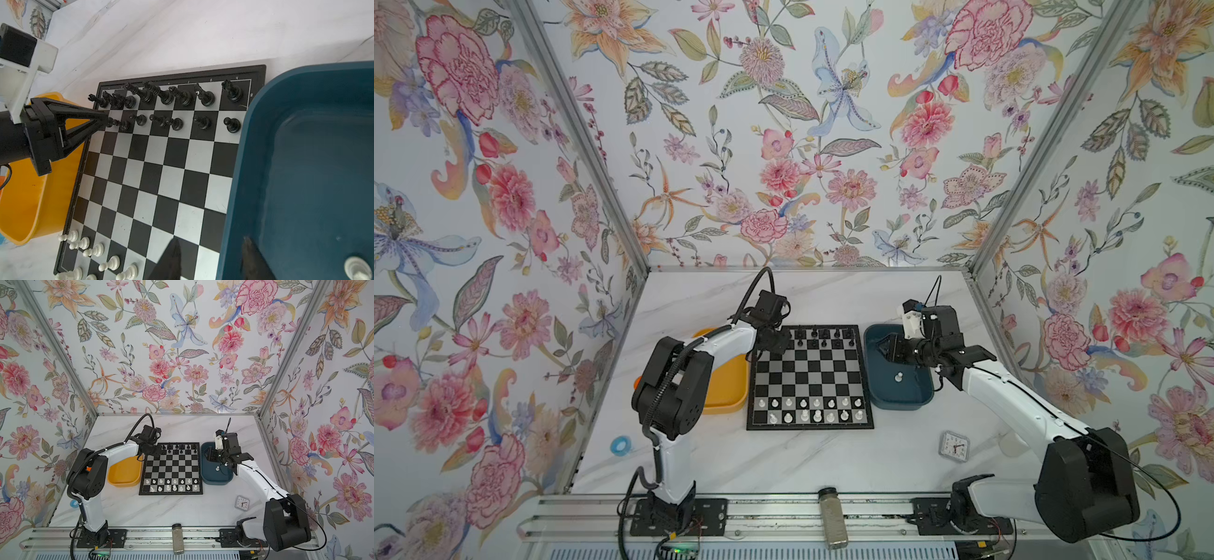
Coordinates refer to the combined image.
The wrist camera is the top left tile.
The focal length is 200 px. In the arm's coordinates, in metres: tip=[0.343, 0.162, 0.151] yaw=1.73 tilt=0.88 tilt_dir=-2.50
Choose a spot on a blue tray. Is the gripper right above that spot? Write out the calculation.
Blue tray: at (367, 166)
Where the gripper would land: (270, 220)
Error right in the image ≈ 0.088 m
Error up in the image ≈ 0.046 m
Image right, in the arm's axes = (cos(yaw), sin(yaw)) = (cos(1.73), sin(1.73)) = (-0.159, 0.987)
Image up, in the arm's axes = (-sin(yaw), cos(yaw)) = (-0.987, -0.159)
Move = error right * image right + error up * image up = 0.088 * (-0.159, 0.987) + 0.046 * (-0.987, -0.159) = (-0.059, 0.080) m
Target = tip + move = (0.343, 0.162) + (-0.059, 0.080) = (0.284, 0.242) m
Length of the move = sqrt((-0.059)^2 + 0.080^2) = 0.099 m
Lined up (within 0.02 m)? 0.099 >= 0.02, so no
